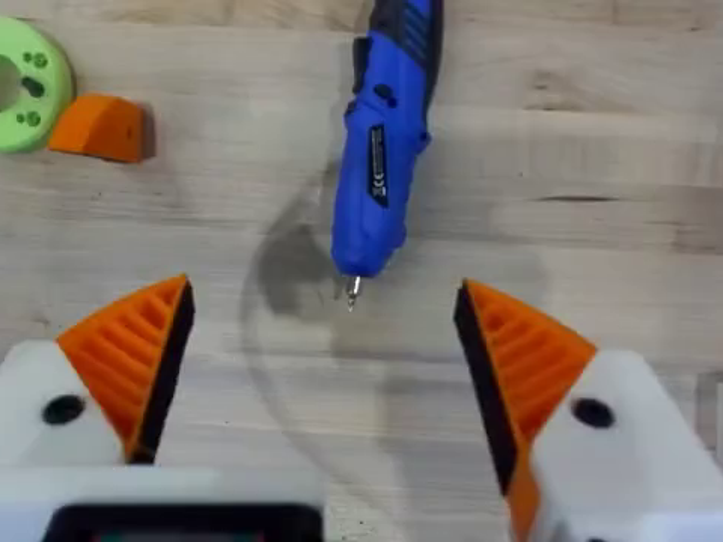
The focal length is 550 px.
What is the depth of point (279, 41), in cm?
37.4
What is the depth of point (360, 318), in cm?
39.2
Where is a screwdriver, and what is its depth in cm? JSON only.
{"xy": [398, 51], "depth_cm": 33.6}
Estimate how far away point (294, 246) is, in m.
0.39
